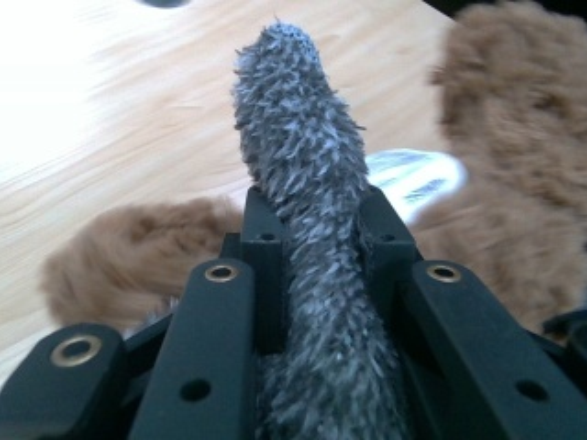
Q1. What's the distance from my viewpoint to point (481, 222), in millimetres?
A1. about 148 mm

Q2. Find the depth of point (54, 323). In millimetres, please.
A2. about 189 mm

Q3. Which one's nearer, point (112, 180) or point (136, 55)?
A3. point (112, 180)

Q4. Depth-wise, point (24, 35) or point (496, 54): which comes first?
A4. point (496, 54)

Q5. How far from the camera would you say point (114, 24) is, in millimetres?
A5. about 319 mm

